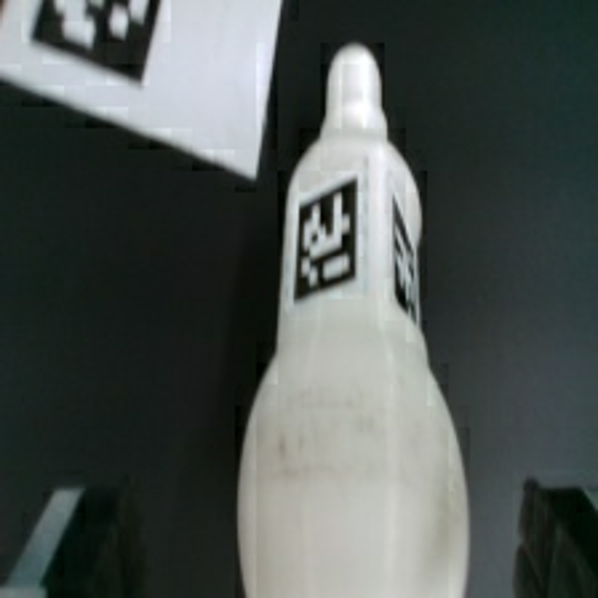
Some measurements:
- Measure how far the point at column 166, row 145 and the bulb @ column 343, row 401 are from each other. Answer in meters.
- 0.111 meters.
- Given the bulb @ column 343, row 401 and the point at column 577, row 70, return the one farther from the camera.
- The point at column 577, row 70.
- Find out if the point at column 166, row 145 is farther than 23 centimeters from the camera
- No.
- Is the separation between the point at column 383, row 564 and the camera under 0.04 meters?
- No.
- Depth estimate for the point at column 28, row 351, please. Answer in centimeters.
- 15.0 centimeters.
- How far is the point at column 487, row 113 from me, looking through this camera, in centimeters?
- 18.8 centimeters.
